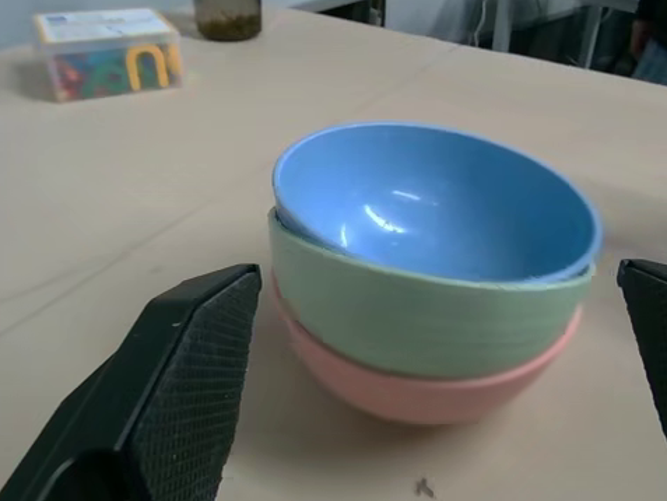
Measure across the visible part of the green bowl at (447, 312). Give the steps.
Real size ≈ 11.0 cm
Edges: (277, 281), (563, 334)
Size in the image = √((563 - 277)² + (334 - 281)²) = 291 px
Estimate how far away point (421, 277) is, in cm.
17.3
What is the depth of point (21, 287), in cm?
30.2
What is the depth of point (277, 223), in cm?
21.0
